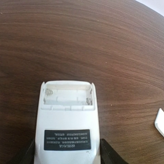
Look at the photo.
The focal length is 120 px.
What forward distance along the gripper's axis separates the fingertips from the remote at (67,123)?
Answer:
0.7 centimetres.
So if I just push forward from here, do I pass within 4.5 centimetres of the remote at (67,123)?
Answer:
Yes.
